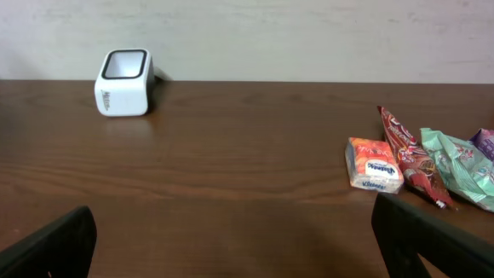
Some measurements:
Tell me the along-axis distance from the gripper's tips to the red packet at 416,164. In cm, please. No need to be exact.
22

How far in front of the end effector tip, along its axis, is the green packet at 469,174? In cm, please. No need to be exact.
17

fingertips—the white barcode scanner at 124,82 distance? In cm, please. No need to be exact.
42

The gripper must shift which way to line up with the red packet at 416,164, left or right?
right

What's the sideways correction so the jaws line up with the green packet at 469,174? In cm, please. No need to be exact.
right: 26

